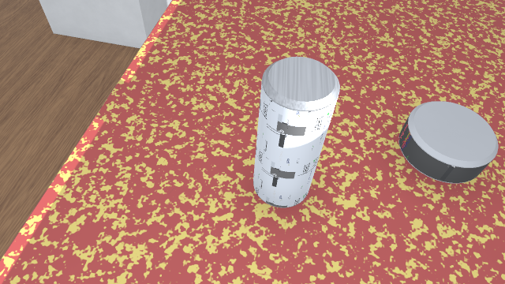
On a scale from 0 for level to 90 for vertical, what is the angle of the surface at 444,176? 90 deg
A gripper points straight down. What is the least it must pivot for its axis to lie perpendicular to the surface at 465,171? 90 deg
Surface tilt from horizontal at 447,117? 0 deg
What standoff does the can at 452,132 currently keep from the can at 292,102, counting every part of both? 10.5cm
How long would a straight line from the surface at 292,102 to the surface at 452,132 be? 20.9cm
